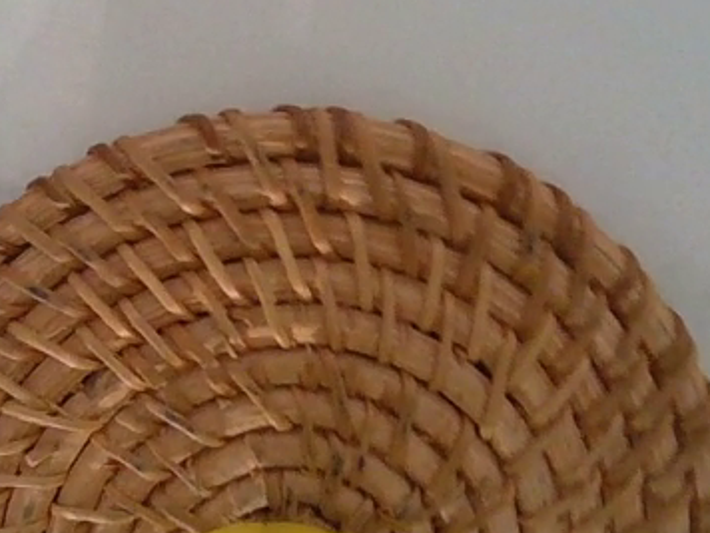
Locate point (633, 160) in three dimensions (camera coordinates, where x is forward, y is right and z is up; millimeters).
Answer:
(93, 31, 12)

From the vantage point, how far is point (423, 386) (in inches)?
3.57

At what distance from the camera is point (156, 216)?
0.274ft

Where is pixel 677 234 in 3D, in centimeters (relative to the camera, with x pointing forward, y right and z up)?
(9.5, 3.7, 0.3)

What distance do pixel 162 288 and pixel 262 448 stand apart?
2.2cm

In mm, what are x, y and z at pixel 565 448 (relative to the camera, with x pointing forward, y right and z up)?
(94, 25, -22)

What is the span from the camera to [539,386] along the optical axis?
0.306ft

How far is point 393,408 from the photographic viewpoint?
9.0cm

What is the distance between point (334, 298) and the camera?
8.7 cm

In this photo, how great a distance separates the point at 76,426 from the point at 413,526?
42 millimetres

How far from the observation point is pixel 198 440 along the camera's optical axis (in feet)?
0.29

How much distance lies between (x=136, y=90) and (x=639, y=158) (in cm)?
5.7

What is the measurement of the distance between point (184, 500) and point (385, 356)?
0.096ft

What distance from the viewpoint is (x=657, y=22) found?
91mm

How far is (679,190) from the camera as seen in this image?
0.310 ft

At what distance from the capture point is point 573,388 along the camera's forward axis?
9.4 cm

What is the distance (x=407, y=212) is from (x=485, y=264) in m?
0.01

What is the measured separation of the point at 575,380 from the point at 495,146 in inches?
1.12
